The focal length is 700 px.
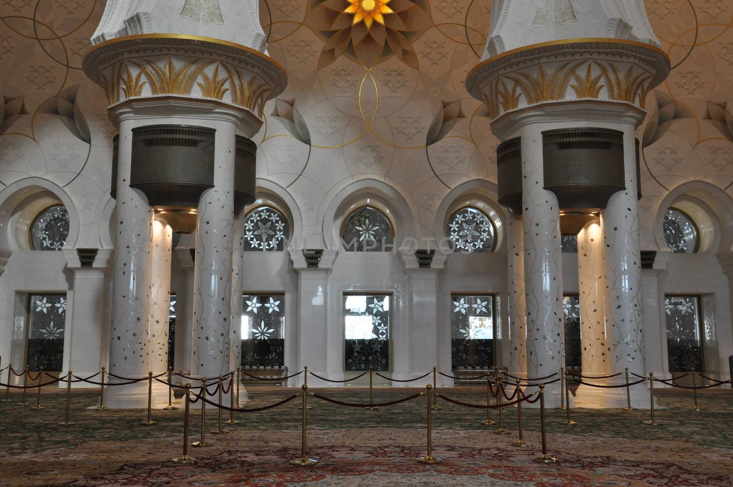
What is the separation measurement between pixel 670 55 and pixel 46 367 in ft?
50.0

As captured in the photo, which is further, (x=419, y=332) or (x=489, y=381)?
(x=419, y=332)

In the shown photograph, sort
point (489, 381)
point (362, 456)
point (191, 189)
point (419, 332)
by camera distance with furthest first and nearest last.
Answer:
point (419, 332) > point (191, 189) > point (489, 381) > point (362, 456)

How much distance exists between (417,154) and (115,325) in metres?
7.74

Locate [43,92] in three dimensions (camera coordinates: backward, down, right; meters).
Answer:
(-15.05, -3.25, -6.94)

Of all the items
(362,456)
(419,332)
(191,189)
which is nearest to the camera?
(362,456)

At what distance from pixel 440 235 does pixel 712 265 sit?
6100mm

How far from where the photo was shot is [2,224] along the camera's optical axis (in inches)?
591

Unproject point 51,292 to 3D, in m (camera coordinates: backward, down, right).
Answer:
(-15.26, 1.08, -6.86)

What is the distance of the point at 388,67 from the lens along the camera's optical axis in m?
15.5

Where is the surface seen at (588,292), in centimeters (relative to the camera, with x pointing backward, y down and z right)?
(-1128, 79, 357)

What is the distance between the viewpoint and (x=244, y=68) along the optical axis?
1046 cm

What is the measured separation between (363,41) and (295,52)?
1.53 metres

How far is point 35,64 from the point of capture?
49.2 feet

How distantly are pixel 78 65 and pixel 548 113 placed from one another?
400 inches

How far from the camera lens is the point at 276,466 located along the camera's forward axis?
5758mm

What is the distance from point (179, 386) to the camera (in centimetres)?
1034

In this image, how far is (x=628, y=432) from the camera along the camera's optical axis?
783cm

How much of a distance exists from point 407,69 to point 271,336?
660 centimetres

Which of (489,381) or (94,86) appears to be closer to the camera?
(489,381)

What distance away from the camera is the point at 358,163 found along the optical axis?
15328mm

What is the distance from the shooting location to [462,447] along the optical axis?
22.2 feet

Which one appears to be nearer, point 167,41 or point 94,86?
point 167,41
